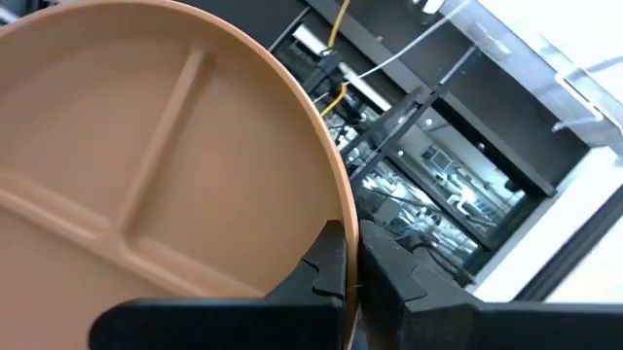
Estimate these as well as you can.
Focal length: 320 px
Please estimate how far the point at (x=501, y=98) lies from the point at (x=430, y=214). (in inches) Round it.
In the real scene, the point at (x=501, y=98) and the point at (x=430, y=214) are separated by 58 in, point to point.
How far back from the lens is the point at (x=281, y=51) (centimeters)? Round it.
The camera sees the point at (x=281, y=51) at a depth of 335 cm.
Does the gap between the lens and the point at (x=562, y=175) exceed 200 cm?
yes
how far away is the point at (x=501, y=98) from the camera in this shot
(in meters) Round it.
The camera sees the point at (x=501, y=98) at a depth of 3.40 m.
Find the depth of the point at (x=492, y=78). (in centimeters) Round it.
The z-distance from the camera to the point at (x=492, y=78) is 341 cm.
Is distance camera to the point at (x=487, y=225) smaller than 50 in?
no
